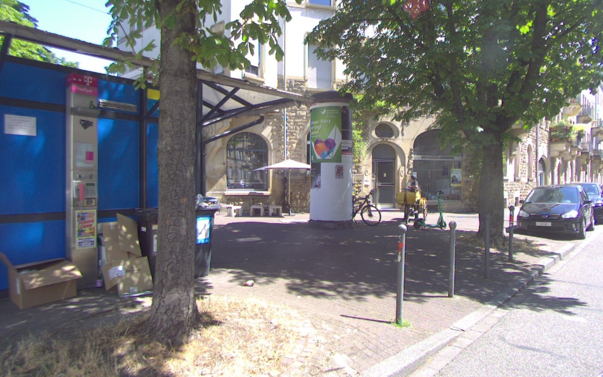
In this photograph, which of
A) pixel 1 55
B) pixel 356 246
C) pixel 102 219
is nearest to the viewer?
pixel 1 55

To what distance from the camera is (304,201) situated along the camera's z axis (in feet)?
56.7

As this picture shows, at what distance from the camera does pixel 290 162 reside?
50.1ft

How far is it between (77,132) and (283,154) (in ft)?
41.2

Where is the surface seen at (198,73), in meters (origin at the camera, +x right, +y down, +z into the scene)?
(-0.86, -0.92, 3.25)

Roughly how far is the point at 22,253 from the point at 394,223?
10.8 metres

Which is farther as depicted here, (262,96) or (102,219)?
(262,96)

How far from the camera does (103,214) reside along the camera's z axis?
508 centimetres

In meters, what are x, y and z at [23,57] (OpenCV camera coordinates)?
(-3.21, -1.45, 4.45)

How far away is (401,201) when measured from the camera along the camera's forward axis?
532 inches

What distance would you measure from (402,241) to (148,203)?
19.5 ft

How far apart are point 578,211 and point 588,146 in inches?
1342

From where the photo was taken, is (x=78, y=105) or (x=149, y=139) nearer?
(x=78, y=105)

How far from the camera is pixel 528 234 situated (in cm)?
1104

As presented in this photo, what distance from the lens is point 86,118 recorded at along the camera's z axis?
4703 millimetres

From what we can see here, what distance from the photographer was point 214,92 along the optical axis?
6.92m

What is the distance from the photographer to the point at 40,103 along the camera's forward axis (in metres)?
4.58

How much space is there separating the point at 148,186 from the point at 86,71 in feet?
5.42

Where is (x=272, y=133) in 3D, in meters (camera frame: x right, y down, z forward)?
(-1.28, -2.28, 16.93)

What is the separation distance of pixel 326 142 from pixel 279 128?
17.7 ft

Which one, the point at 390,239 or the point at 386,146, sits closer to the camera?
the point at 390,239

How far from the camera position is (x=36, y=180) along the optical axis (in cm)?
459

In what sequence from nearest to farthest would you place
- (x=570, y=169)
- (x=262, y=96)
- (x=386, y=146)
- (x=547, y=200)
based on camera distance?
(x=262, y=96) → (x=547, y=200) → (x=386, y=146) → (x=570, y=169)
